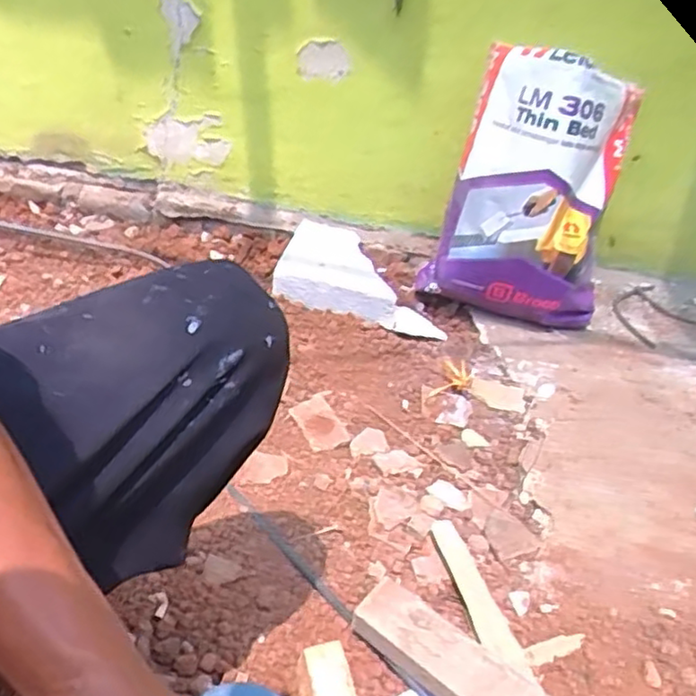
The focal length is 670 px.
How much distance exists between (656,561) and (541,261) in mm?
510

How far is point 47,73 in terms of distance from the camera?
140.0cm

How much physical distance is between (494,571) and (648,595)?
18.0 cm

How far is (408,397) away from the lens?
107.4 centimetres

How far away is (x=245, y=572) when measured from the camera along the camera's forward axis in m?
0.759

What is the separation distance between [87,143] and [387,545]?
3.683ft

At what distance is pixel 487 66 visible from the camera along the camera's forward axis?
114.4cm

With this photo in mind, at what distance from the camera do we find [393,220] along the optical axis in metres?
1.450

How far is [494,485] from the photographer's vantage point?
3.068ft

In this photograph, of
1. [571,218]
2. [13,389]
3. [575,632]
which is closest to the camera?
[13,389]

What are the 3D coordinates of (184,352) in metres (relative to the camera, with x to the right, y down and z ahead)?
(-0.100, 0.002, 0.411)

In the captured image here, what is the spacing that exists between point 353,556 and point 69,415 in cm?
50.2

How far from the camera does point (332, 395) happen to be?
105.7 centimetres

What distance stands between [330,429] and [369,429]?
0.194ft

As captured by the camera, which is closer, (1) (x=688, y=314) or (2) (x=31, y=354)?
(2) (x=31, y=354)

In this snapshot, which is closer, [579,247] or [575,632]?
[575,632]

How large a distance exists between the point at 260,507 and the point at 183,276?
1.564 feet

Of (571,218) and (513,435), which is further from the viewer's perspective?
(571,218)

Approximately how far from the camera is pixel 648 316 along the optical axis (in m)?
1.345

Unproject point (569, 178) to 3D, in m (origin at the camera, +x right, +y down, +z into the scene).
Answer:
(0.358, -0.275, 1.092)

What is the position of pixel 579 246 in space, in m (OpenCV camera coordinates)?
(0.395, -0.173, 1.149)

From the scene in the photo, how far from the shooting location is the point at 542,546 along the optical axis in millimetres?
839

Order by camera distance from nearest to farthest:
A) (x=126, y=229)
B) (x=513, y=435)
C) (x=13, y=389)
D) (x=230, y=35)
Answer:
1. (x=13, y=389)
2. (x=513, y=435)
3. (x=230, y=35)
4. (x=126, y=229)
